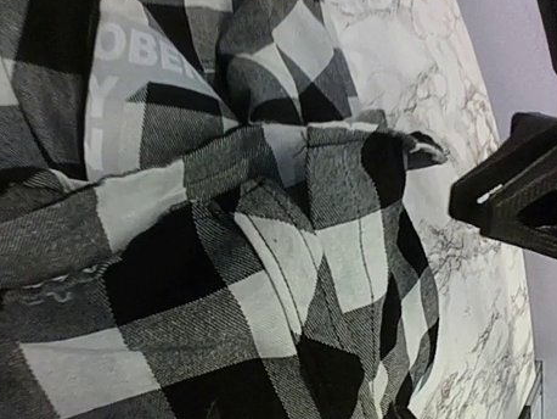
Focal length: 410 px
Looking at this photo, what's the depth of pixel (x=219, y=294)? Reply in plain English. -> The distance between the lens and pixel (x=219, y=294) is 14.1cm.
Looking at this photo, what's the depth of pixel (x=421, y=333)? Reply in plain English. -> The distance between the lens and pixel (x=421, y=333) is 23.8cm.
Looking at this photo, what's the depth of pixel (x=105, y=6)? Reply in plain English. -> The distance between the lens and pixel (x=105, y=6) is 14.5cm.
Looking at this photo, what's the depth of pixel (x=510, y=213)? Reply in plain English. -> The distance between the lens and pixel (x=510, y=213) is 14.7cm.
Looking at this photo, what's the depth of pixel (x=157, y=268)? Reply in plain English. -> The distance between the lens and pixel (x=157, y=268) is 13.6cm.
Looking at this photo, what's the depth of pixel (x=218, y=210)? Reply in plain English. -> The distance between the lens and pixel (x=218, y=210) is 15.5cm.
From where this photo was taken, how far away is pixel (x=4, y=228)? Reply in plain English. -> Pixel (x=4, y=228) has a depth from the camera of 10.0cm.
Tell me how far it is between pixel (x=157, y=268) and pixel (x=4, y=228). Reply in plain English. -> Going straight from pixel (x=157, y=268) to pixel (x=4, y=228) covers 5.4cm.
